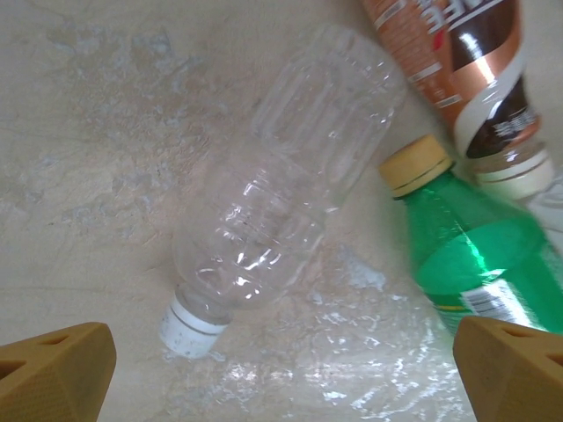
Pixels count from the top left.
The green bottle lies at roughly 5.5 inches from the camera.
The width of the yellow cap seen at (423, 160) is 0.8 inches.
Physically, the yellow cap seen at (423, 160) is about 1.1 inches in length.
